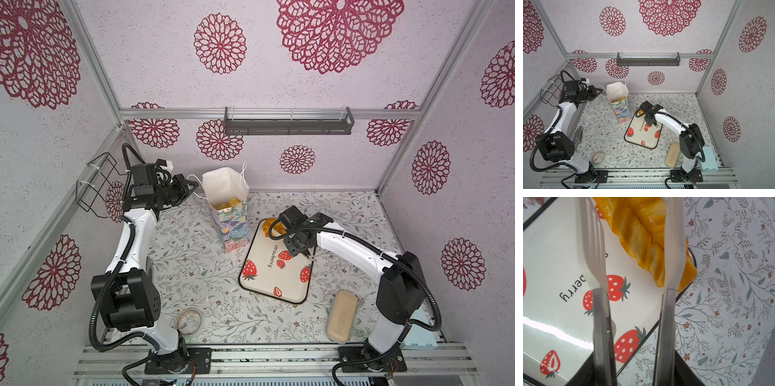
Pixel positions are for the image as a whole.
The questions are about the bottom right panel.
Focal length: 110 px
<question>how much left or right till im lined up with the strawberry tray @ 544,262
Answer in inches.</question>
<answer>From here, 5.8 in to the left.</answer>
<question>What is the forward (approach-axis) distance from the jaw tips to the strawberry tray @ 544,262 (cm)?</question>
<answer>11.0 cm.</answer>
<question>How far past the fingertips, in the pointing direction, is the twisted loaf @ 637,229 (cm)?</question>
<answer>About 13.0 cm along the axis.</answer>
